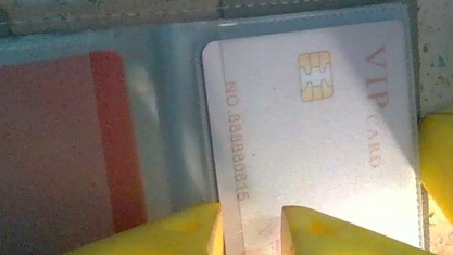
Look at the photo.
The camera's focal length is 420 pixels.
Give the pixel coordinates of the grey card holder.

column 116, row 13

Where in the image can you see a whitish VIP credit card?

column 332, row 128

